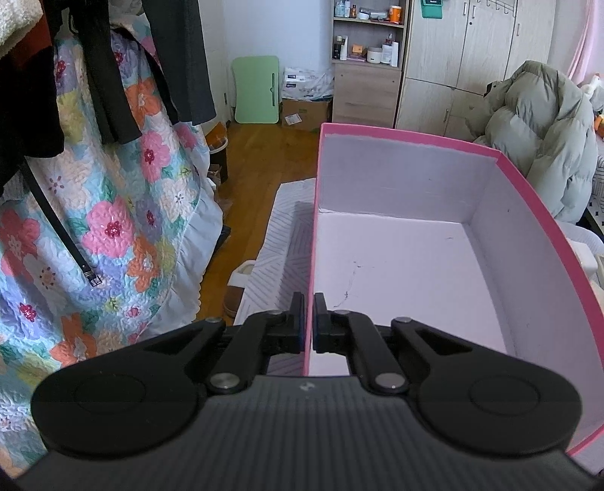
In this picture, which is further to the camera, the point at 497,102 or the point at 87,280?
the point at 497,102

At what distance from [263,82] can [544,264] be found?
227.2 cm

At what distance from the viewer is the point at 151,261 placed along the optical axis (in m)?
0.730

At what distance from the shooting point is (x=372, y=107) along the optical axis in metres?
1.791

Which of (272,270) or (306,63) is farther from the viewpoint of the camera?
(306,63)

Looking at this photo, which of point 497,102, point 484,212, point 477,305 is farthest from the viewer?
point 497,102

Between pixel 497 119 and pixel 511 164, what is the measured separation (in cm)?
91.0

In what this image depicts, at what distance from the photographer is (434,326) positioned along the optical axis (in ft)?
0.730

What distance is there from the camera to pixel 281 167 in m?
1.757

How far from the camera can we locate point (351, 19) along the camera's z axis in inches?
55.75

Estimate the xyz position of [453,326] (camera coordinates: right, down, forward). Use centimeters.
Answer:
(13.6, 8.6, 22.1)

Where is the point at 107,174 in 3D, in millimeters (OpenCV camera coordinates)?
(-444, -129, 508)

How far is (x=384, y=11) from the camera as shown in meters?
1.425

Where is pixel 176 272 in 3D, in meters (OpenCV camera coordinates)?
(-0.454, 0.142, 0.921)

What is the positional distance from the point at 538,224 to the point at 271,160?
174.9 centimetres

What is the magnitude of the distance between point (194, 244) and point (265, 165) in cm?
91.1

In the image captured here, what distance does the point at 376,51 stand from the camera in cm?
157.8

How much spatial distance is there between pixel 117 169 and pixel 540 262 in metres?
0.891

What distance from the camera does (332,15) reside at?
4.575 ft

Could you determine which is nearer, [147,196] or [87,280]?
[87,280]

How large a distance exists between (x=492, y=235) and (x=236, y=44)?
227.3 centimetres

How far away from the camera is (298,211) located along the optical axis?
0.321 m

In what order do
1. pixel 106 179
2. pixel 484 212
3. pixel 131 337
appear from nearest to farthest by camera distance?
pixel 484 212, pixel 106 179, pixel 131 337
